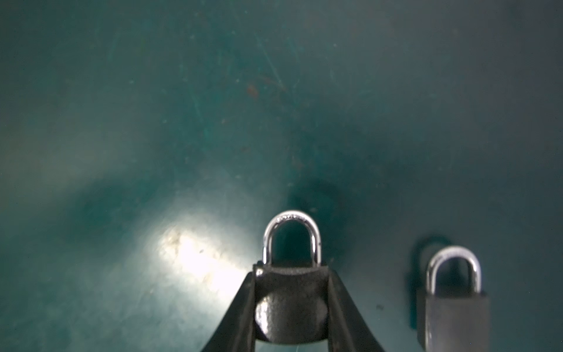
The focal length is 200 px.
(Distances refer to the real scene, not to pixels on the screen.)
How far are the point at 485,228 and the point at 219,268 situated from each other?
14.6cm

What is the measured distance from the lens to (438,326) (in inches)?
3.93

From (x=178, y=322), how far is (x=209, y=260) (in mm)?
41

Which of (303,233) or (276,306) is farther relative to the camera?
(303,233)

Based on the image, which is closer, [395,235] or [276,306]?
[276,306]

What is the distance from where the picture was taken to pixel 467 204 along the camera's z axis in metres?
0.105

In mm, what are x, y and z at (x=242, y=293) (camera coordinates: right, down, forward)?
(-19, 45, 76)

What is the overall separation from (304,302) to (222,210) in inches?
2.38

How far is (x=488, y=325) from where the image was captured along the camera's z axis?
0.327 feet

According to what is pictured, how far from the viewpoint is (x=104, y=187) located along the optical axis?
113mm

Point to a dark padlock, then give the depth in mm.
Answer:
(290, 317), 81 mm

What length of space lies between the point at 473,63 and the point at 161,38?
162 mm

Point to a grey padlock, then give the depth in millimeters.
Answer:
(454,320), 99 millimeters

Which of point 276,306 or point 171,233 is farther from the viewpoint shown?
point 171,233

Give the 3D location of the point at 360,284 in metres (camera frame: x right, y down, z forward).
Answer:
(0.038, 0.060, 0.110)

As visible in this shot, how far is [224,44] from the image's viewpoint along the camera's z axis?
0.104 metres

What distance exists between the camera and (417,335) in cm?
11.1

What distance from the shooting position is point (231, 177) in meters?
0.109

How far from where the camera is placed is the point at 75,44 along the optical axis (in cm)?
10.7
